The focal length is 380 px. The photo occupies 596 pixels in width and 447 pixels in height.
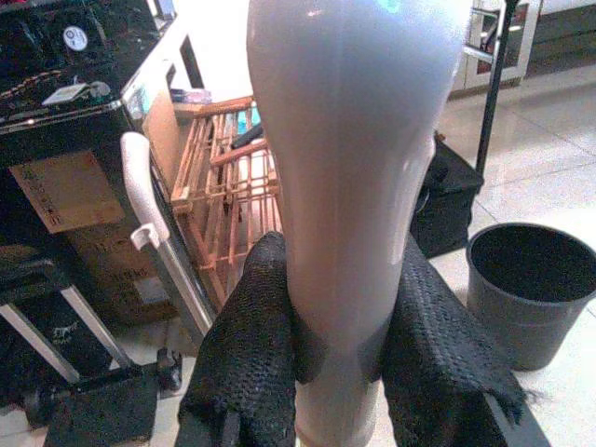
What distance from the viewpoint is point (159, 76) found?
89.4 centimetres

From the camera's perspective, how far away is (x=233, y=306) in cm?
6.4

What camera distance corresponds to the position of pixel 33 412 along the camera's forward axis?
0.86m

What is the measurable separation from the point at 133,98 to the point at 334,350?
2.389ft

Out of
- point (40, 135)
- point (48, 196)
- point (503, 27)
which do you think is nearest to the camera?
point (40, 135)

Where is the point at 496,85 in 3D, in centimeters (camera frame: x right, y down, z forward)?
(57.3, -41.2, 108.5)

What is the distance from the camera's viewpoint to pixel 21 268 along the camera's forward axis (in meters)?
0.69

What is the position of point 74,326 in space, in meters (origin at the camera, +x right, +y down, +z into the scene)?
(-0.542, 0.240, 0.902)

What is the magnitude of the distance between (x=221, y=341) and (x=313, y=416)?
1.66 inches

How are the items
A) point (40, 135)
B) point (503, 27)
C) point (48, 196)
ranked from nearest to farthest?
point (40, 135) → point (48, 196) → point (503, 27)

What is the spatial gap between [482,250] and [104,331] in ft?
2.84

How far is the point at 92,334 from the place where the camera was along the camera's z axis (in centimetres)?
92.8

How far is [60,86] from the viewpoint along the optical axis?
707mm

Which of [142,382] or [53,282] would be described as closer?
[53,282]

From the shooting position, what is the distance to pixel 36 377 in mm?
902

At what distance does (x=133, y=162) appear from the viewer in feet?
1.22

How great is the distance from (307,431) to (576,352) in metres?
0.99

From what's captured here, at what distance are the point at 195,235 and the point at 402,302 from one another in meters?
0.80

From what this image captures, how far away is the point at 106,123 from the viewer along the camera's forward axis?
2.036 ft

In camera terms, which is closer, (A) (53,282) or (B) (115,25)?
(A) (53,282)

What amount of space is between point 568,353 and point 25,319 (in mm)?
1170

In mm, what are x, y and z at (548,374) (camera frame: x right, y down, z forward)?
(539, 322, 812)

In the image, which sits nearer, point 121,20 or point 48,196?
point 48,196
